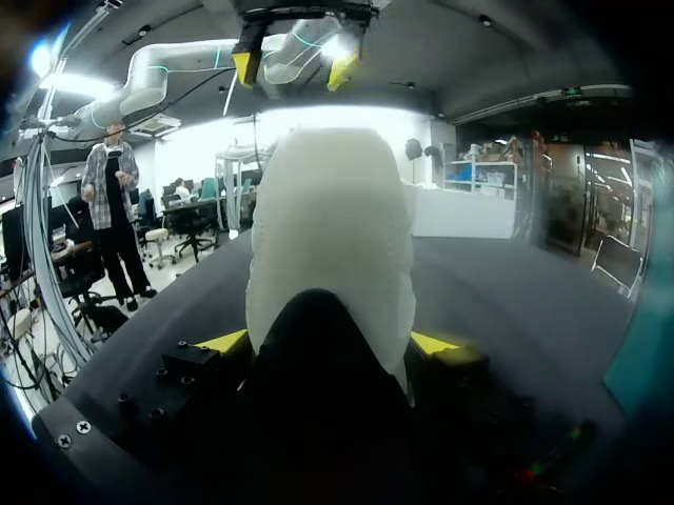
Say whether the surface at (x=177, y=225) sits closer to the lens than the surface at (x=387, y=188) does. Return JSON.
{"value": false}

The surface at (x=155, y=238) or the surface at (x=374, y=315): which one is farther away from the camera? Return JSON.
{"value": "surface at (x=155, y=238)"}

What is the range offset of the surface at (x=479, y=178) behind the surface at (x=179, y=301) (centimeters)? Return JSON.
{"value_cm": 299.5}

